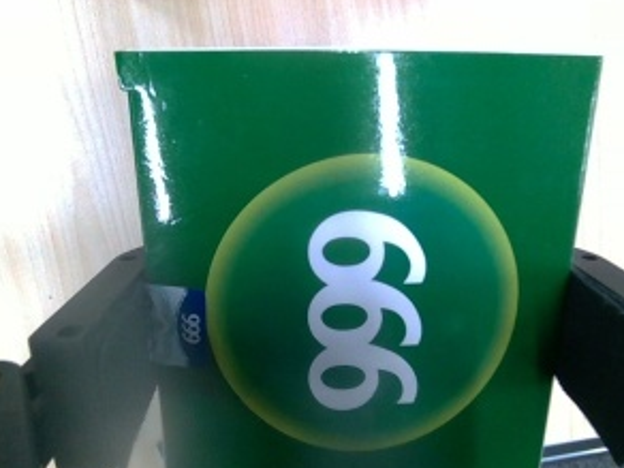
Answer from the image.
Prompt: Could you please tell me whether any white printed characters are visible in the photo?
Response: Yes, there are white printed characters in view.

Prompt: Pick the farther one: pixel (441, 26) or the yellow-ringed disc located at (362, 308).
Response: Pixel (441, 26).

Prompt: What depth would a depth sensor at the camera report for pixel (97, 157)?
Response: 8.0 inches.

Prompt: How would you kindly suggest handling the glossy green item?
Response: Grip its sides gently, without crushing.

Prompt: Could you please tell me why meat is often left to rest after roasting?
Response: To help it keep its juices.

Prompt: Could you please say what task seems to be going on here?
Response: A gripper seems to be grasping a green box, perhaps to pick it up.

